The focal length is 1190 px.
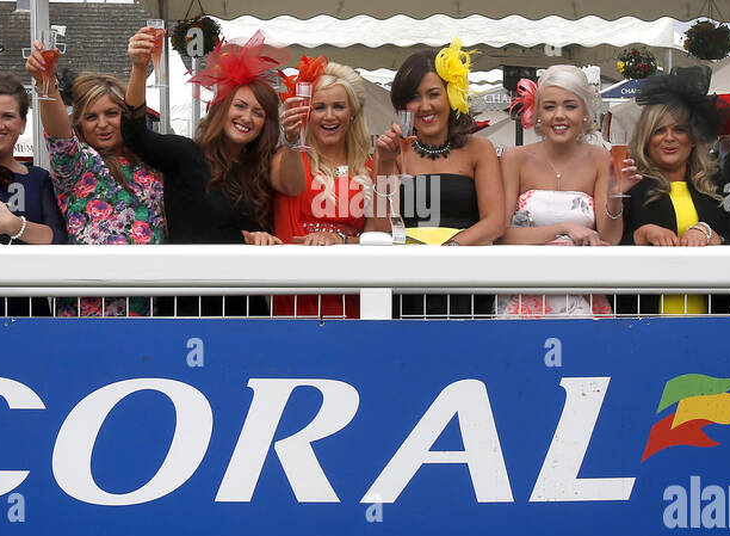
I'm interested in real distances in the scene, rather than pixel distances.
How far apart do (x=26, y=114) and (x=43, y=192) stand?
353 mm

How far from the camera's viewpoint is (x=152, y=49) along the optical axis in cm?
376

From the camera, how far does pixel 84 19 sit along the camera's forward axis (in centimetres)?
3668

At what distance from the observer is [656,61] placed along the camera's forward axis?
11.2 m

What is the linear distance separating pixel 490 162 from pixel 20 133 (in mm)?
1548

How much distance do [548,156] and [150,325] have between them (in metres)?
1.61

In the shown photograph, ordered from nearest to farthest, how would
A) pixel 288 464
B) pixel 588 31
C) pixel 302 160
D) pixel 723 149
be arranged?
pixel 288 464
pixel 302 160
pixel 723 149
pixel 588 31

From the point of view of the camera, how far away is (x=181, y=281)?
275 centimetres

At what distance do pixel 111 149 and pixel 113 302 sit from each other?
814 mm

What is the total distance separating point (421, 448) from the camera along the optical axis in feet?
9.27

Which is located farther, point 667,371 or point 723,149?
point 723,149

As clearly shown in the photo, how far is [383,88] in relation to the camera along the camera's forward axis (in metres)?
10.4

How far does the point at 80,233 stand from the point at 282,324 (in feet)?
4.01

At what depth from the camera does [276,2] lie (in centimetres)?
853

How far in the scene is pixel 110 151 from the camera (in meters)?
3.83

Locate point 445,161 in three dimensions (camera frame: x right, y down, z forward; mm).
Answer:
(264, -348, 3879)

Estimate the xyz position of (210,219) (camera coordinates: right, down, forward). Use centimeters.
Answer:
(-48, -15, 368)

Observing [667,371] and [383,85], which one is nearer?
[667,371]

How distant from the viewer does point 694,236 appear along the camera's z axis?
132 inches

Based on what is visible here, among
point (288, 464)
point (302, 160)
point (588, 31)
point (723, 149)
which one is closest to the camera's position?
point (288, 464)

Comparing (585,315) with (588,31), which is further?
(588,31)

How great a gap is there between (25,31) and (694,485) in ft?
120

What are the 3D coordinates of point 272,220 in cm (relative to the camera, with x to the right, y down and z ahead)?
(-30, -15, 379)
